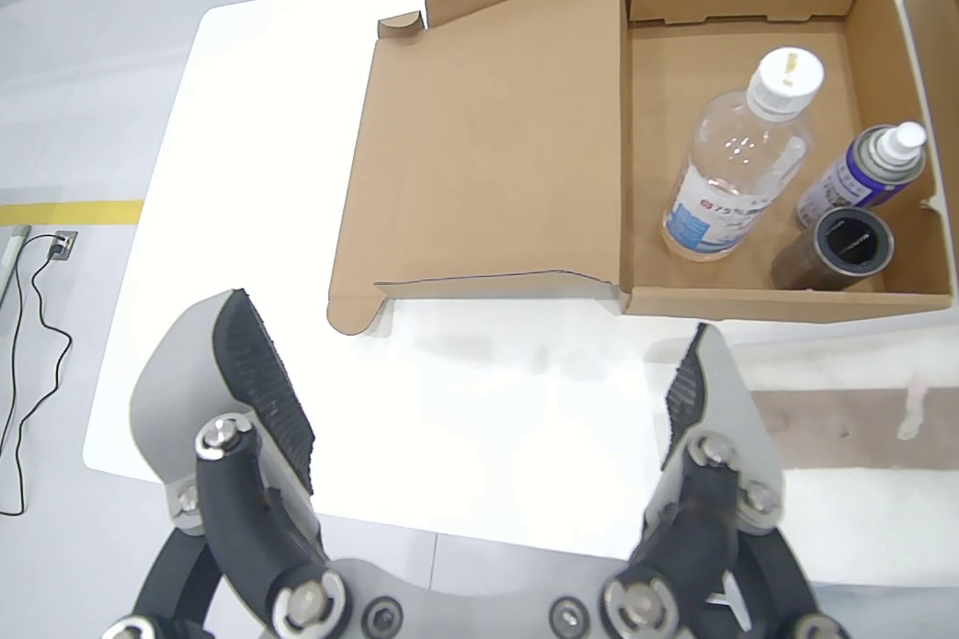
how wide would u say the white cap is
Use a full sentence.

Width-wise, the white cap comes in at 29 millimetres.

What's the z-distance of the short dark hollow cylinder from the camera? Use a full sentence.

The short dark hollow cylinder appears at a camera distance of 300 millimetres.

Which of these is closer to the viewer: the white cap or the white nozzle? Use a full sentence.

Of the white cap and the white nozzle, the one in front from the camera's view is the white cap.

